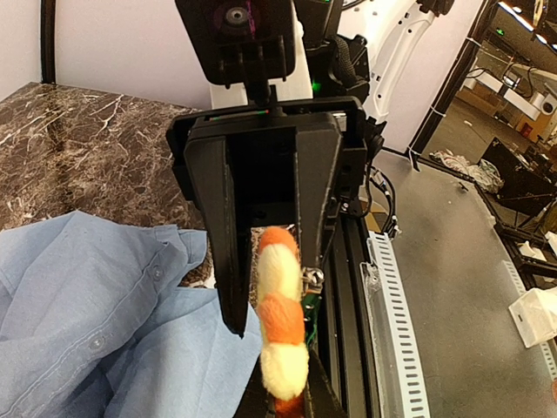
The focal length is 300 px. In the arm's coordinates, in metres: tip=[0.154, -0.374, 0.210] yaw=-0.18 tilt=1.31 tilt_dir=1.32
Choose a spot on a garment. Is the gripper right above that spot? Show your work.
Garment: pixel (103, 339)
Where the gripper would land: (280, 366)
Gap right in the image ≈ -0.096 m
Gap up in the image ≈ 0.033 m
Image right, in the arm's axes = (cos(yaw), sin(yaw)) = (cos(-0.18), sin(-0.18)) = (0.984, -0.179)
Image up, in the arm's axes = (-sin(yaw), cos(yaw)) = (0.179, 0.984)
Move = gap right × image right + gap up × image up = -0.096 × (0.984, -0.179) + 0.033 × (0.179, 0.984) = (-0.089, 0.050) m
Target = tip + move = (0.154, -0.374) + (-0.089, 0.050) = (0.065, -0.324) m
Length of the move = √((-0.089)² + 0.050²) = 0.102 m
Lined up (within 0.02 m)? 0.102 ≥ 0.02, so no
